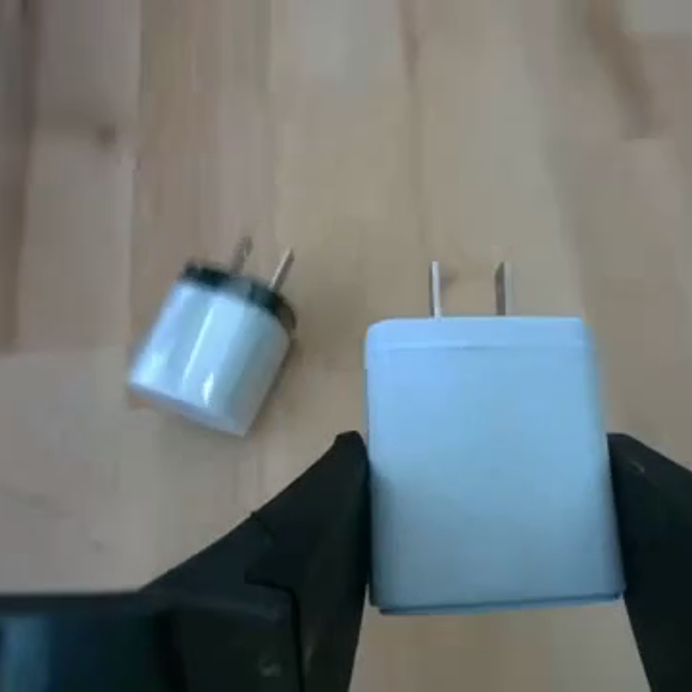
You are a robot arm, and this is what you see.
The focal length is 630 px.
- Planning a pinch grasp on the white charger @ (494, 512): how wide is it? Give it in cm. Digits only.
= 3.5
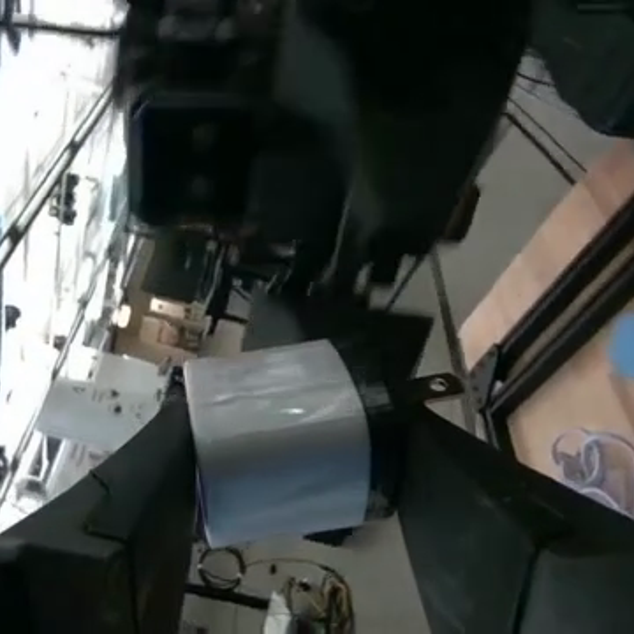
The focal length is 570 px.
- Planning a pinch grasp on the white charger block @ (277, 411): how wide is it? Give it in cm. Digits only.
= 2.7
